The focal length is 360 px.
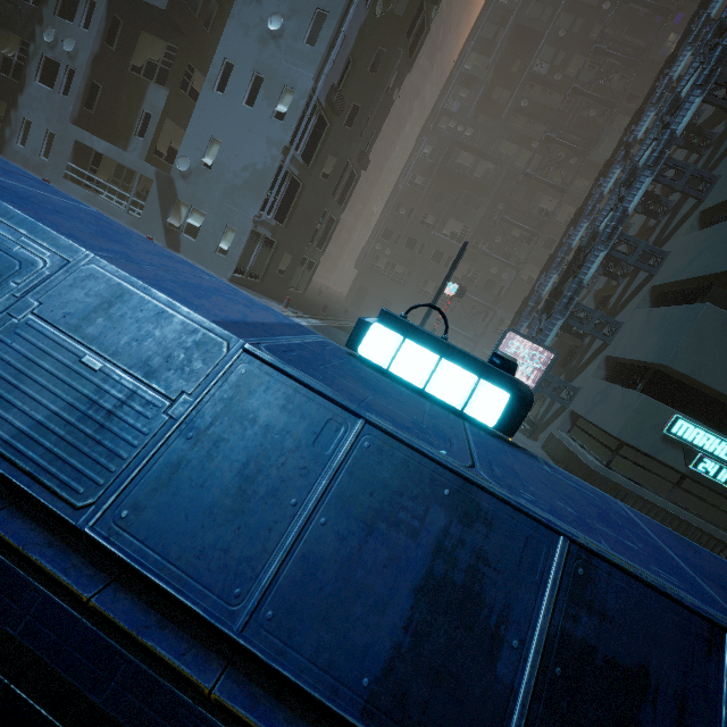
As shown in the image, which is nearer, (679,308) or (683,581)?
(683,581)

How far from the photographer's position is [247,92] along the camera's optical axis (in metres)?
15.2

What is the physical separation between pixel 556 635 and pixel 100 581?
5.36 ft

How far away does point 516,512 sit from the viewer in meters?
1.50

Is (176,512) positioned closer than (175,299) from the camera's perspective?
Yes

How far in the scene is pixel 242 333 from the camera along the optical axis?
1830mm

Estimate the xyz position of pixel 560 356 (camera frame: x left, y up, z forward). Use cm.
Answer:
(-1101, 41, 2031)

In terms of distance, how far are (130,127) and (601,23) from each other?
4132 cm

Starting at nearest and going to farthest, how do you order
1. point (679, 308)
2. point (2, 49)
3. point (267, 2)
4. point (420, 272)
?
point (679, 308)
point (267, 2)
point (2, 49)
point (420, 272)

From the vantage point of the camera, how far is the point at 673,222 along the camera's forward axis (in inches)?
588

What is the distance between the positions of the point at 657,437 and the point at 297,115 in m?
17.2

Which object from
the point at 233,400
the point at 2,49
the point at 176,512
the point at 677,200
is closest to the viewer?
the point at 176,512

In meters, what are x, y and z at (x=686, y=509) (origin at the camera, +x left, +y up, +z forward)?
(-9.82, -4.44, 11.05)

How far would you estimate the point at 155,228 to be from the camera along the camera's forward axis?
1658 centimetres

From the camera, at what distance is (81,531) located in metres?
1.31

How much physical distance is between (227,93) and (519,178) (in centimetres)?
2889

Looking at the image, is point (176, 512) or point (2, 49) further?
point (2, 49)

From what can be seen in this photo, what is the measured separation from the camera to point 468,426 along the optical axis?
2.39m

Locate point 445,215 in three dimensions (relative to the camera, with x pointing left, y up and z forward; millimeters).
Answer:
(-8475, 15255, 37406)

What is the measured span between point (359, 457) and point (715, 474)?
45.3 feet

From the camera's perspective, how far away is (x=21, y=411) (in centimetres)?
146

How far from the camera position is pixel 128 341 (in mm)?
1650

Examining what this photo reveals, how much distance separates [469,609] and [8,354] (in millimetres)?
2140
